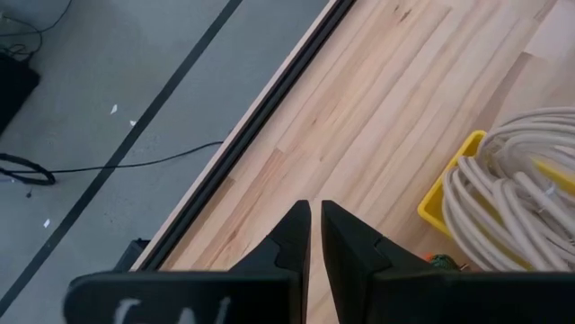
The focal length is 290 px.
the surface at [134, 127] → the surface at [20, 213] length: 82.8 cm.
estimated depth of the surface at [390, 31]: 44.5 cm.
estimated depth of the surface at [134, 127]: 158.2 cm.
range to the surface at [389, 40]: 44.2 cm.
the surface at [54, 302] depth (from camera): 143.5 cm.
